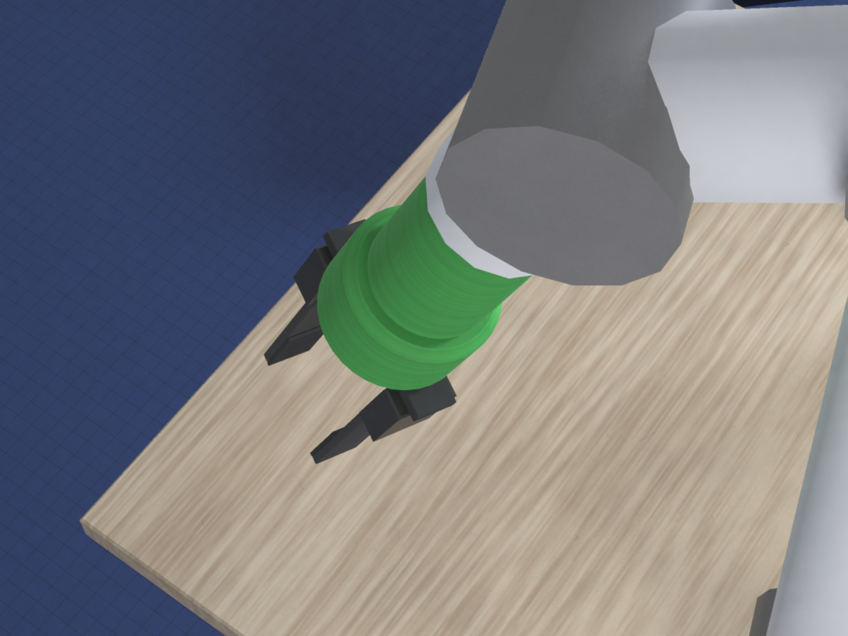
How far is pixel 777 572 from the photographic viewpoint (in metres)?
1.067

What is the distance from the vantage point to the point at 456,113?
128.5 cm

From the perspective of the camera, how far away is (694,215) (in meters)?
1.229

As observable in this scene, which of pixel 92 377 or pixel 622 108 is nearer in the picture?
pixel 622 108

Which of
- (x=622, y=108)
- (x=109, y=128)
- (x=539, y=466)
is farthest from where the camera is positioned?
(x=109, y=128)

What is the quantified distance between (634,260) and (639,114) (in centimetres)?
5.2

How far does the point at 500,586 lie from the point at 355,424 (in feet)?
1.379

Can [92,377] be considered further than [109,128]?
No

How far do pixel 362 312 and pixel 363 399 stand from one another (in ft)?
1.827

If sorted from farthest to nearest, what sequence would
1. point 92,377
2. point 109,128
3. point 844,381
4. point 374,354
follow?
point 109,128 → point 92,377 → point 374,354 → point 844,381

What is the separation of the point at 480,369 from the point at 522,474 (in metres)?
0.094

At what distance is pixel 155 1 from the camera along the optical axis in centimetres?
254.9

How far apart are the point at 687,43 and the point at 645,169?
44 millimetres

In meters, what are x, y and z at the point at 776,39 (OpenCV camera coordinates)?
(0.101, -0.080, 0.433)

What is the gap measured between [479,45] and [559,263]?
206.5 centimetres

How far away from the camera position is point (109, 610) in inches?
78.06

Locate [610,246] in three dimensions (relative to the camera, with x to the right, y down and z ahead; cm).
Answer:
(5.7, -2.2, 46.3)

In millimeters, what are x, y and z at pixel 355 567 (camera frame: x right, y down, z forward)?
(-49, 177, 1069)

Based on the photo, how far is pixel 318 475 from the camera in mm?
1107

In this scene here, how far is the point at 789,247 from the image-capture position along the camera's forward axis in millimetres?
1213

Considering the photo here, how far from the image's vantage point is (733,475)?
3.630 feet

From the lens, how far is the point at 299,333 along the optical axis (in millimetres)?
712
